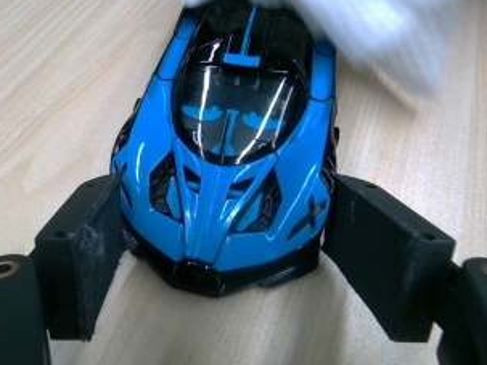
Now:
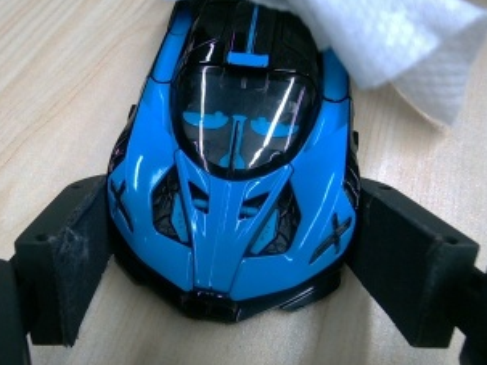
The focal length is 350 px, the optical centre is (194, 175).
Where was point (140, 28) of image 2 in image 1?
[152, 25]
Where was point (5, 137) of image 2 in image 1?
[28, 116]
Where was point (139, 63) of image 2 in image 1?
[149, 56]
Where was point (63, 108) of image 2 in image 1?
[80, 93]
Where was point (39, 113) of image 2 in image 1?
[58, 96]
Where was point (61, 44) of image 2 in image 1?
[80, 38]
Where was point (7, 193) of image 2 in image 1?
[28, 163]
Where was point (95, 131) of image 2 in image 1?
[108, 112]
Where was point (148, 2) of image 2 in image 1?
[160, 3]
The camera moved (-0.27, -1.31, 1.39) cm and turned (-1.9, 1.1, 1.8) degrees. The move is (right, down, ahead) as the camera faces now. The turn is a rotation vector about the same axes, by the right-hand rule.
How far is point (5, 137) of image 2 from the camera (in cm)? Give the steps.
Match in image 1: (28, 116)
Lens distortion: small
Corrected for the turn = (28, 116) rotated by (1.9, -1.1, -1.8) degrees = (17, 109)
Parallax in y = 109 - 137 = -28 px
Pixels from centre = 109 - 175 = -66 px
Depth = (focal length × move down - pixels from centre × move ahead) / parallax = (350 × (-1.31) - (-66) × 1.39) / (-28) = (-458.5 - (-91.74)) / (-28) = -366.76 / (-28) = 13.1 cm
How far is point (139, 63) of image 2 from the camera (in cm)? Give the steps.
Match in image 1: (149, 56)
Lens distortion: small
Corrected for the turn = (149, 56) rotated by (1.9, -1.1, -1.8) degrees = (138, 44)
Parallax in y = 44 - 63 = -19 px
Pixels from centre = 44 - 175 = -131 px
Depth = (focal length × move down - pixels from centre × move ahead) / parallax = (350 × (-1.31) - (-131) × 1.39) / (-19) = (-458.5 - (-182.09)) / (-19) = -276.41 / (-19) = 14.5 cm
